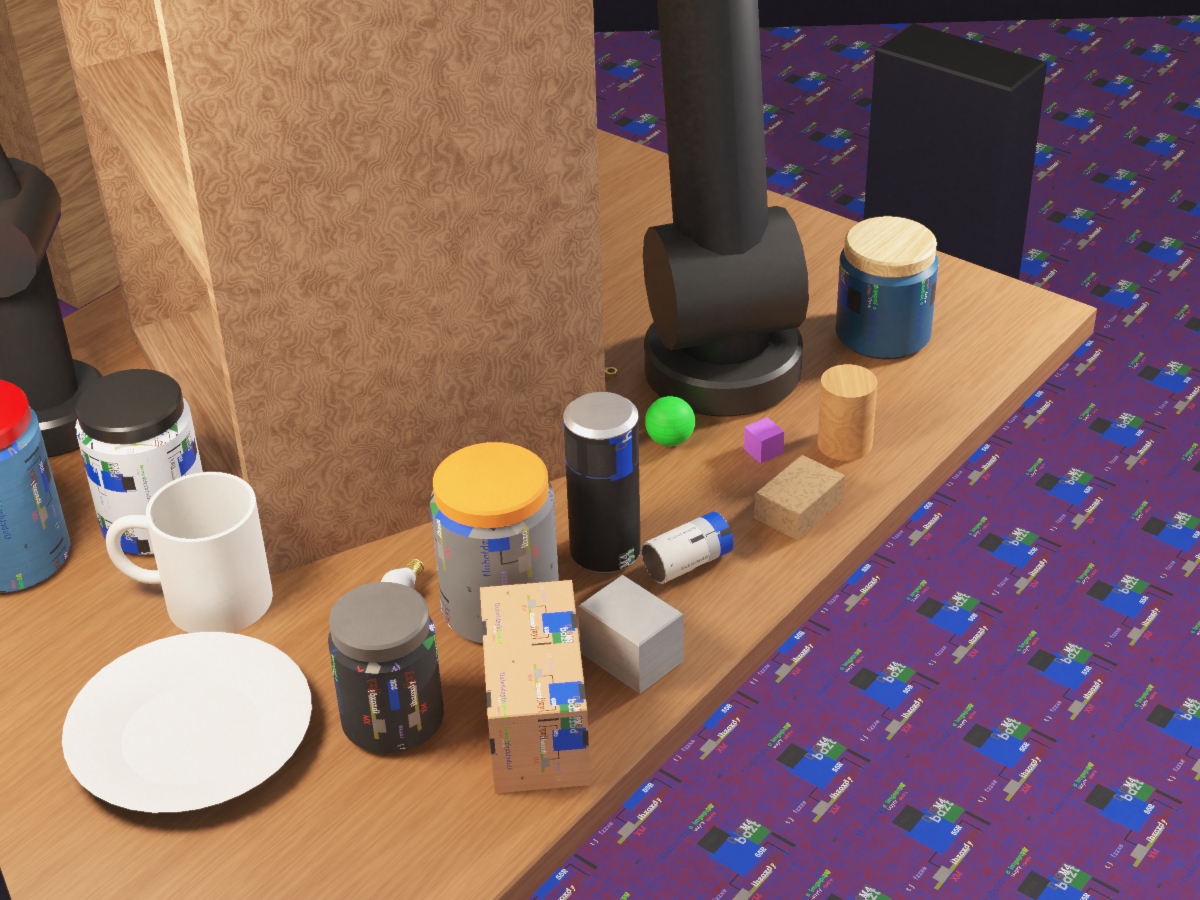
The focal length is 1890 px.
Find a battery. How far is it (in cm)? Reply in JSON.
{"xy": [687, 547], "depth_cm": 137.6}
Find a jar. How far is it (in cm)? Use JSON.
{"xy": [887, 288], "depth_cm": 155.0}
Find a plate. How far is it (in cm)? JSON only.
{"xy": [186, 722], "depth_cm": 128.6}
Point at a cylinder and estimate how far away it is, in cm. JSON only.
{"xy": [847, 412], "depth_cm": 146.6}
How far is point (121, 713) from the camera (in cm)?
129.0
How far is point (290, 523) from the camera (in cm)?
138.7
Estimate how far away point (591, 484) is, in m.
1.34
